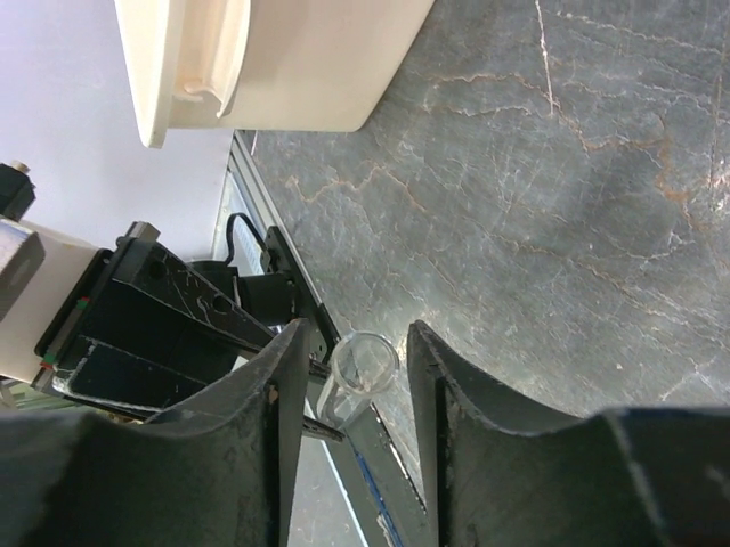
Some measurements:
Query: How far is point [217, 343] from where the picture was taken in centimeters? Return JSON.
Result: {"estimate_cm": 22.4}
Query: How much farther from the camera is point [356, 272] than point [609, 233] in centimeters? Return JSON.
Result: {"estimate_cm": 20.4}
Query: how far is point [281, 413] from point [356, 272] in real life
(in centimeters) Return JSON.
Result: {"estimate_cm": 33.7}
Query: Report the depth value at point [221, 401]. (in centimeters) Return JSON.
Result: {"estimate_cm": 8.2}
Query: which one closer to camera, point [630, 67] or point [281, 413]? Return JSON.
Result: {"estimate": "point [281, 413]"}
Query: 10 cm — is point [163, 98] closer than that to the camera? Return JSON.
Result: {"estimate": false}
Query: How far would I have to move to get from point [630, 67] to point [609, 233] in a straight line in centimeters? Return JSON.
Result: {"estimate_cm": 7.9}
Query: how far between point [217, 343] and point [221, 401]
(in centimeters) Return JSON.
Result: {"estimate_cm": 15.0}
